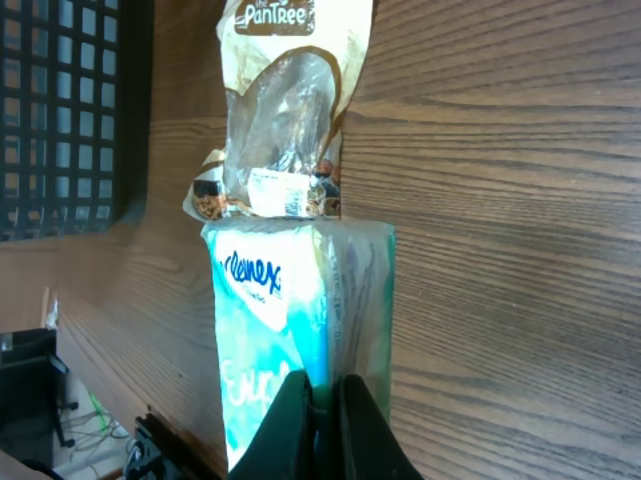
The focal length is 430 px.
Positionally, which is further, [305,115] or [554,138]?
[305,115]

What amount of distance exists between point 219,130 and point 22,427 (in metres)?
3.91

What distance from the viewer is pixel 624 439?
199 mm

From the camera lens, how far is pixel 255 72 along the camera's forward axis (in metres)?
0.34

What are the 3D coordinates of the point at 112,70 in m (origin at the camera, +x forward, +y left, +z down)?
(0.499, 0.236, -0.194)

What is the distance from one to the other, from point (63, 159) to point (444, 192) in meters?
0.41

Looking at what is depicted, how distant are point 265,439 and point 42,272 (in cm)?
94.7

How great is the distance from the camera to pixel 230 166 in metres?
0.34

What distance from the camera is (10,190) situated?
17.41 inches

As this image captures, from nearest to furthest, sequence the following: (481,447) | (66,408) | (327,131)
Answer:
(481,447), (327,131), (66,408)

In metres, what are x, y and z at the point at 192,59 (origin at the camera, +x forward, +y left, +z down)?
(0.470, 0.137, -0.195)

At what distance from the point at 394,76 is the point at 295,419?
261 millimetres

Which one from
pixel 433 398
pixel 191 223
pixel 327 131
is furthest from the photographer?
pixel 191 223

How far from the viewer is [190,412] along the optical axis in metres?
0.49

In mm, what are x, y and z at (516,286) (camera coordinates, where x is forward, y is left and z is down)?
(233, -108, 25)

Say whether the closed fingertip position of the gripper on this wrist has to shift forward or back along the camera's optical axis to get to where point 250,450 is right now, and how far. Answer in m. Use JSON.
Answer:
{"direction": "back", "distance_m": 0.032}

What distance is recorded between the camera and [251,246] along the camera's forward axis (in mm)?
101

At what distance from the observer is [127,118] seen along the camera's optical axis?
520 mm

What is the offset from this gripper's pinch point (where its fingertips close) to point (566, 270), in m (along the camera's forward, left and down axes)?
(0.120, -0.122, -0.019)

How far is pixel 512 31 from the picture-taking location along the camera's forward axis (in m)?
0.23

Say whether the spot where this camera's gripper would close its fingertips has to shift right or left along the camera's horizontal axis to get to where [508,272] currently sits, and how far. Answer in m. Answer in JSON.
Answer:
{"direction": "right", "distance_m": 0.101}

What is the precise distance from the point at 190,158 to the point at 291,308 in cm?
42.0

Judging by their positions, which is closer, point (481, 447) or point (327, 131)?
point (481, 447)

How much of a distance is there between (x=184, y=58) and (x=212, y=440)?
16.30 inches

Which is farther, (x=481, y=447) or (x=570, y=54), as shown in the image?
(x=481, y=447)

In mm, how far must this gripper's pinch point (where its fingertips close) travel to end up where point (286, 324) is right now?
19

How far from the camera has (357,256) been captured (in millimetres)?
95
